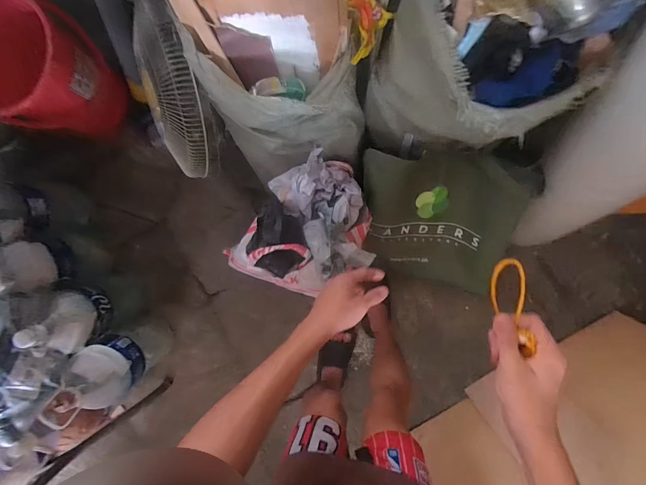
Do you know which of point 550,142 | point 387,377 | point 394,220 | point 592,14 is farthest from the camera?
point 394,220

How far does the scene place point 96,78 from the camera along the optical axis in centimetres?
94.8

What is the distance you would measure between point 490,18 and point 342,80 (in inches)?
9.53

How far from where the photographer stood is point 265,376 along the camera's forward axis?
354mm

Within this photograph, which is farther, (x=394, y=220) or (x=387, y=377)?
(x=394, y=220)

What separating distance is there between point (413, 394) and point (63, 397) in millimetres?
1027

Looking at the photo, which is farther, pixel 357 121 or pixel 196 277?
pixel 196 277

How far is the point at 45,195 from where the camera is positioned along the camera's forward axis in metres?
1.046

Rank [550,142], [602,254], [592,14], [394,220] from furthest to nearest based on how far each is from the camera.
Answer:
[602,254], [394,220], [550,142], [592,14]

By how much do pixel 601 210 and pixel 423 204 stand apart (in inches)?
14.51

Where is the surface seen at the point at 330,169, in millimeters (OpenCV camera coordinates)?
(19, -177, 773)

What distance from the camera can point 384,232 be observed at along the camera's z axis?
0.868 metres

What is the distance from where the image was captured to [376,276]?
0.480 meters

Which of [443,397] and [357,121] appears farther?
[443,397]

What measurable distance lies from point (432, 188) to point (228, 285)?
79.2cm

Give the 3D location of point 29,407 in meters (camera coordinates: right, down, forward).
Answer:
(-0.737, 0.414, 0.798)

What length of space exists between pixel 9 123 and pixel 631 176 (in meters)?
1.487

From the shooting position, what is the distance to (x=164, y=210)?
1.187m

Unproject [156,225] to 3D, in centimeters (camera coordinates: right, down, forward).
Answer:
(-61.2, -6.3, 116.8)

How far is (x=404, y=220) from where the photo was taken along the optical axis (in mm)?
865

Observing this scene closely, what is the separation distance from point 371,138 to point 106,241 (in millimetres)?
931

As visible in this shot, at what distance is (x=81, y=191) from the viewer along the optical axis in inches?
46.35

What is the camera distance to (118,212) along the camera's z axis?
1134mm
